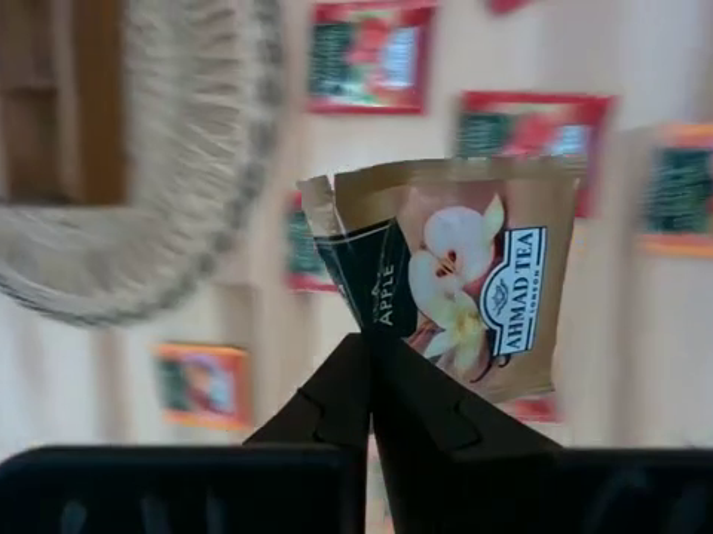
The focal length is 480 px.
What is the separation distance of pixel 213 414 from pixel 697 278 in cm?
32.5

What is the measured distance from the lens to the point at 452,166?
0.354 ft

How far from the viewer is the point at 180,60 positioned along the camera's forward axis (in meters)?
0.32

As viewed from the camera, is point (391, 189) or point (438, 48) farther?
point (438, 48)

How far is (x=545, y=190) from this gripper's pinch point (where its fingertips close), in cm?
5.5

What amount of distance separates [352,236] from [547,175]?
0.05m

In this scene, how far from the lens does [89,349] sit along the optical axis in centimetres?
39.6

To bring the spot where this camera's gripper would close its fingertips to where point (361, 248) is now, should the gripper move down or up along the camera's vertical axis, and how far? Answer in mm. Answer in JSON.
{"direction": "up", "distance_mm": 24}

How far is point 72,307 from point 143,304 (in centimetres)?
7.7

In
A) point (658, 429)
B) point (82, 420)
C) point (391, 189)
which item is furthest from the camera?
point (82, 420)

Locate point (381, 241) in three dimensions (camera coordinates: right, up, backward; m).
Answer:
(0.005, 0.006, -0.106)

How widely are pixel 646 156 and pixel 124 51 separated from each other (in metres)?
0.34

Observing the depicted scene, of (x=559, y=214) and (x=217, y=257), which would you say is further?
(x=217, y=257)

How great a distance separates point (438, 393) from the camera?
7.5cm

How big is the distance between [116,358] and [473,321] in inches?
14.11

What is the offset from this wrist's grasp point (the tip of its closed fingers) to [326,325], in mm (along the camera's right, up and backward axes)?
(-25, -20, -216)

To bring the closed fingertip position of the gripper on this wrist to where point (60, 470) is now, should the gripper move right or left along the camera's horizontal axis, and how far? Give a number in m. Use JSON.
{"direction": "left", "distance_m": 0.025}

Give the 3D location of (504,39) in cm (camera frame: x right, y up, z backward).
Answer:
(8.0, 12.4, -26.7)

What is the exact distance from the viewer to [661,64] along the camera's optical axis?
24.8 cm

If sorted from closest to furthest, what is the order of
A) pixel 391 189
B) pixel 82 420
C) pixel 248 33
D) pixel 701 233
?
1. pixel 391 189
2. pixel 701 233
3. pixel 248 33
4. pixel 82 420

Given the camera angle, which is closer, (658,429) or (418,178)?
(418,178)

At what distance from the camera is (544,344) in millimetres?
128

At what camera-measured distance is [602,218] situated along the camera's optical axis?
26.6cm

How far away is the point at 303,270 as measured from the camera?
1.058 feet

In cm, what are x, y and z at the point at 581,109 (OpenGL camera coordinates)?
(11.7, 8.3, -25.9)

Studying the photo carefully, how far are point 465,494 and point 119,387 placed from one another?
407mm

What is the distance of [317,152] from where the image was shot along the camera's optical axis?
12.15 inches
